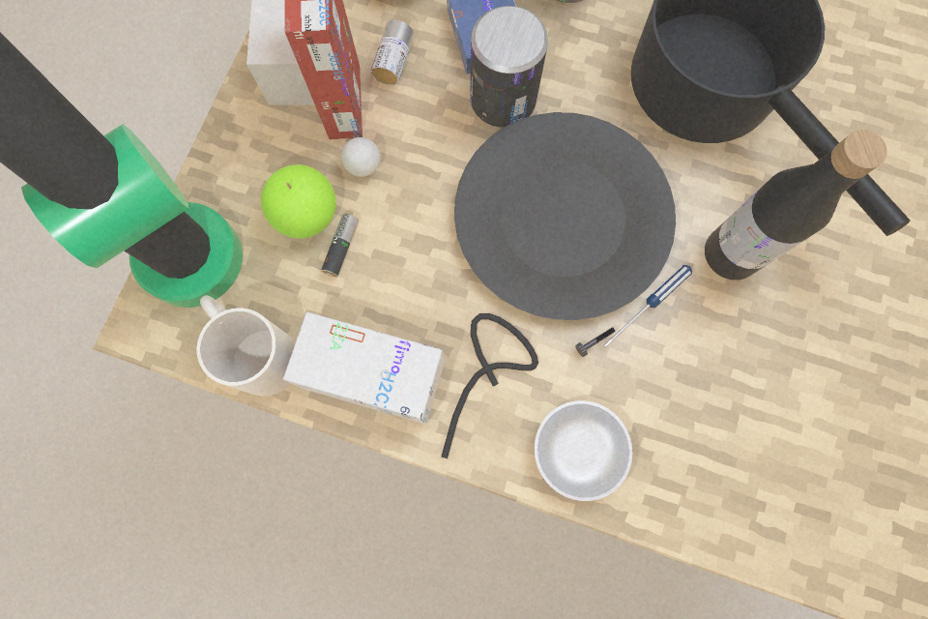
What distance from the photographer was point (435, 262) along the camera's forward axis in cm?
67.8

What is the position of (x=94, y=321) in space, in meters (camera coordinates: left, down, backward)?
(0.849, 0.028, -1.479)

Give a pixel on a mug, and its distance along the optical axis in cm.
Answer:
(244, 349), 65.2 cm

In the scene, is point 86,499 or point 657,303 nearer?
point 657,303

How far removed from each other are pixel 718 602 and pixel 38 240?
1.731m

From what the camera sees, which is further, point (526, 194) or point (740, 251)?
point (526, 194)

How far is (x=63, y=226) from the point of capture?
0.477 meters

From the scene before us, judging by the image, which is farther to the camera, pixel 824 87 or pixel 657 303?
pixel 824 87

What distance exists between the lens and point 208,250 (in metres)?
0.640

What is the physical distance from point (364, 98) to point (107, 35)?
1.316 meters

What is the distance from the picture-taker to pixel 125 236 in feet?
1.657

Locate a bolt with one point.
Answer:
(594,341)

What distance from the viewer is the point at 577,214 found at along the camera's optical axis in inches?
27.02

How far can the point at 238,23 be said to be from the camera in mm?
1663

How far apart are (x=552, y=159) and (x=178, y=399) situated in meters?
1.102

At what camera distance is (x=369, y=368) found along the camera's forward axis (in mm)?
579

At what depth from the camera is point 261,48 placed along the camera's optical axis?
65.1 cm

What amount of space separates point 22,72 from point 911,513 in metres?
0.811

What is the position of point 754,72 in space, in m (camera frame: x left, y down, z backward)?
(-0.328, -0.268, -0.726)
